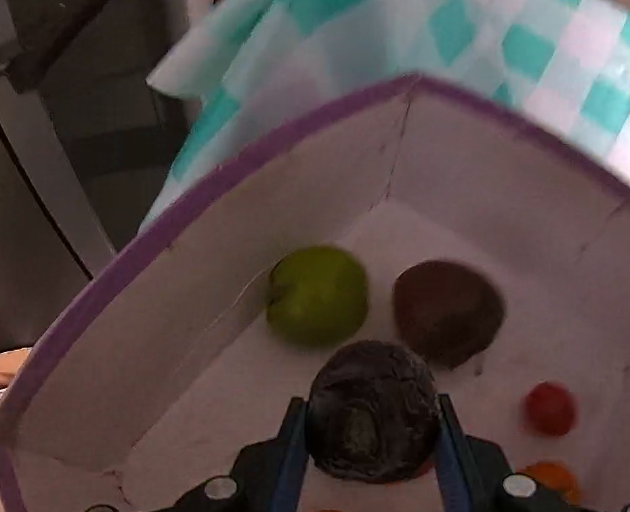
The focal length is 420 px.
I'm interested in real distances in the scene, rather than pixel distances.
spatial distance point column 375, row 61 to point column 135, row 385	237mm
spatial distance point column 460, row 195 to point column 299, row 225	117mm
spatial distance point column 452, row 327 to point column 557, row 229	110mm
camera range to point column 299, row 225	254mm
point column 321, row 151 camera range	226mm
depth of point column 557, row 229	243mm
front-most of point column 452, row 327, point column 460, row 195	point column 452, row 327
